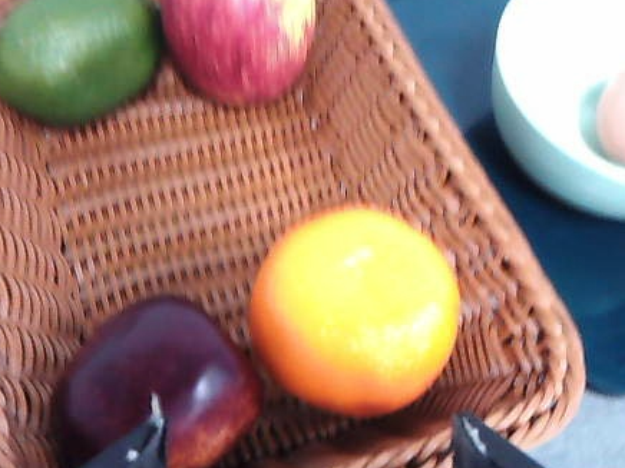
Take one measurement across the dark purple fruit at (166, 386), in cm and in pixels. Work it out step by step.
Real span ≈ 5.7 cm
Edges: (84, 463), (223, 333)
Span in the image = √((223 - 84)² + (463 - 333)²) = 190 px
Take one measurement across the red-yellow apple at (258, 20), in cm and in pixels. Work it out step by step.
Real span ≈ 6.7 cm
Edges: (162, 20), (314, 20)
Span in the image = 314 - 162 = 152 px
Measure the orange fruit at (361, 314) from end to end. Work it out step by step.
Real span ≈ 7.4 cm
Edges: (261, 264), (447, 357)
Span in the image = √((447 - 261)² + (357 - 264)²) = 208 px
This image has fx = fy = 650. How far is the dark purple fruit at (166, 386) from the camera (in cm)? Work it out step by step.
Depth = focal length × real span / span in the image = 650 × 5.7 / 190 = 19.5 cm
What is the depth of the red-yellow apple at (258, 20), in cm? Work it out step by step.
Depth = focal length × real span / span in the image = 650 × 6.7 / 152 = 28.7 cm
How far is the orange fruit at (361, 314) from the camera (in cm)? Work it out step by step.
Depth = focal length × real span / span in the image = 650 × 7.4 / 208 = 23.1 cm
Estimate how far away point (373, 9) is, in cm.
29.8
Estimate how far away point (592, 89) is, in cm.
35.9
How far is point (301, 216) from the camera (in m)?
0.30
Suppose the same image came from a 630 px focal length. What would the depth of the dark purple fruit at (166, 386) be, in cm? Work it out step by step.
Depth = focal length × real span / span in the image = 630 × 5.7 / 190 = 18.9 cm
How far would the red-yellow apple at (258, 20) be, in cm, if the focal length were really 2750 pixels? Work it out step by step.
Depth = focal length × real span / span in the image = 2750 × 6.7 / 152 = 121.2 cm
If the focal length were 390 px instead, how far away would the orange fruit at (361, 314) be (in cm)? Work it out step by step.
Depth = focal length × real span / span in the image = 390 × 7.4 / 208 = 13.9 cm
